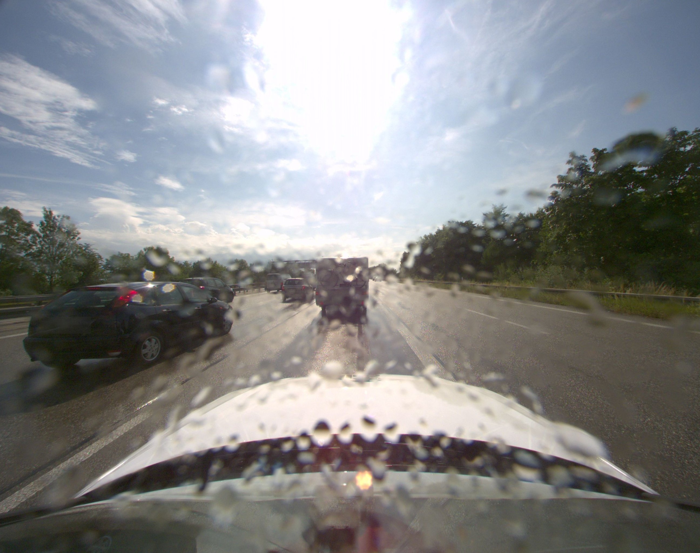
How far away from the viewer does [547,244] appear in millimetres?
22190

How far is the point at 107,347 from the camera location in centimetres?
391

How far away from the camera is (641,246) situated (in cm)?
1327

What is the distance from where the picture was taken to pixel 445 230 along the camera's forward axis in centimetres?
4226

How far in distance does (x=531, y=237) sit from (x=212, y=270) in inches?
2496

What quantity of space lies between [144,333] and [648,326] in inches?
484

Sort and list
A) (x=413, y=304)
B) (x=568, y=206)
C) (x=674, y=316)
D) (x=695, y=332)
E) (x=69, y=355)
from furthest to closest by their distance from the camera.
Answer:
(x=568, y=206) > (x=413, y=304) > (x=674, y=316) > (x=695, y=332) > (x=69, y=355)

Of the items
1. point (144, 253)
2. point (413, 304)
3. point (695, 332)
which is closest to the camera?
point (695, 332)

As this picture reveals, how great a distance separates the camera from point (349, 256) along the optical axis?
11.0 meters

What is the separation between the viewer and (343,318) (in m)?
10.4

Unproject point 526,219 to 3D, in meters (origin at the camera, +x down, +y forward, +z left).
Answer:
(-6.50, 30.82, -20.15)

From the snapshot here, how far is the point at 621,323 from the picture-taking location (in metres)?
8.01

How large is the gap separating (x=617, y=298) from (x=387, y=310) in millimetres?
9125

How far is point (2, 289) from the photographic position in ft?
92.3

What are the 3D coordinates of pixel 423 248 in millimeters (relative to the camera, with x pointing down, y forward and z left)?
(-5203, 52317, -13612)

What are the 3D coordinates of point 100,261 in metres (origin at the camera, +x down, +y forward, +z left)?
(-2.36, 46.55, 45.30)

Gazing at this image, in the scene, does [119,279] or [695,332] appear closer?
[695,332]

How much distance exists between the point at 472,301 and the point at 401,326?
9085mm

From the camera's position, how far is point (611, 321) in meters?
8.26

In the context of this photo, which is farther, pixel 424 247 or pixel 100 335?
pixel 424 247

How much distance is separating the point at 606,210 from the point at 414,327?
14.2m

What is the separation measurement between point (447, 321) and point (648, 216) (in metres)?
13.1

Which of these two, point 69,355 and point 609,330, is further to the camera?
point 609,330
